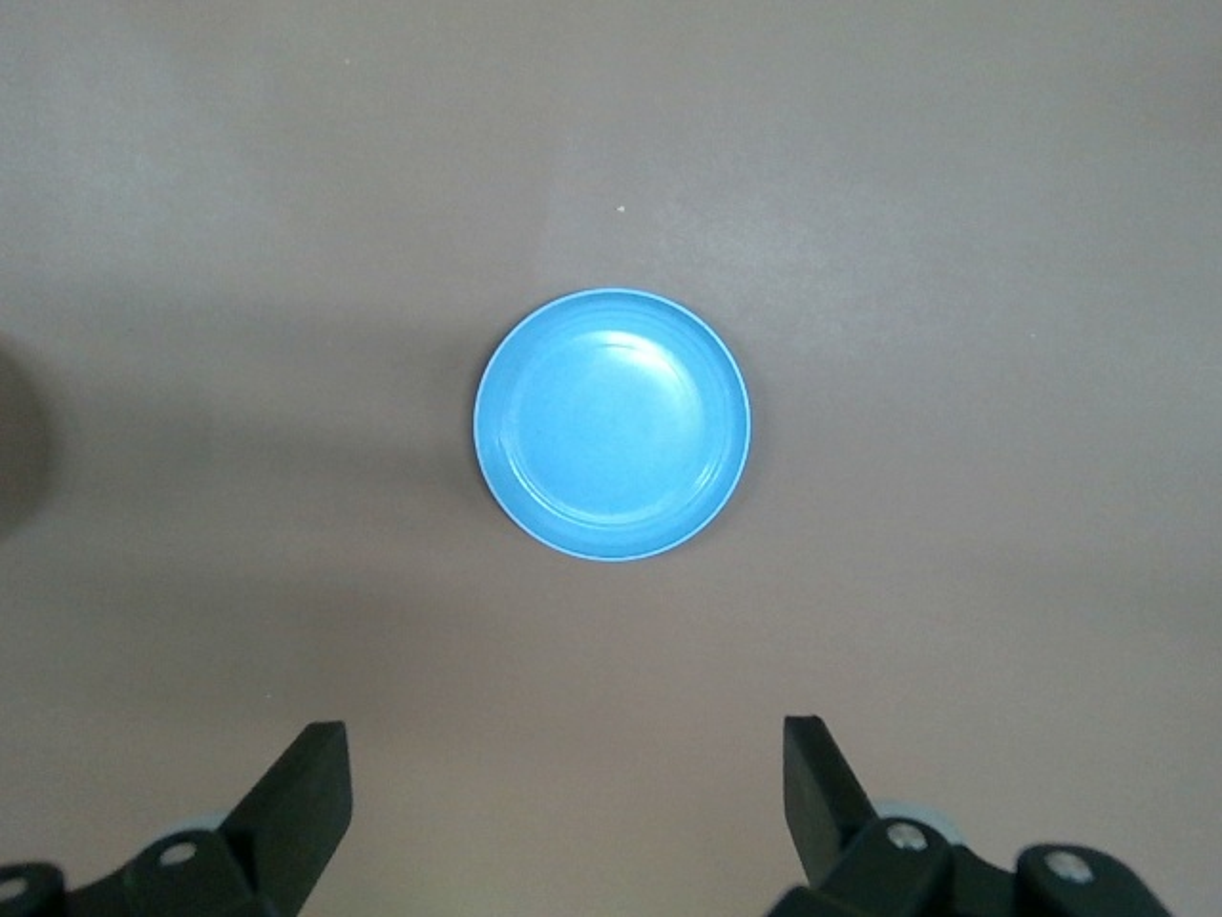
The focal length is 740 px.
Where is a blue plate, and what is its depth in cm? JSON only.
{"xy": [613, 411], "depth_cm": 53.9}
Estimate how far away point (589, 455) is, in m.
0.54
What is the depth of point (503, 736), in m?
0.60
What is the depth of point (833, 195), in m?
0.52
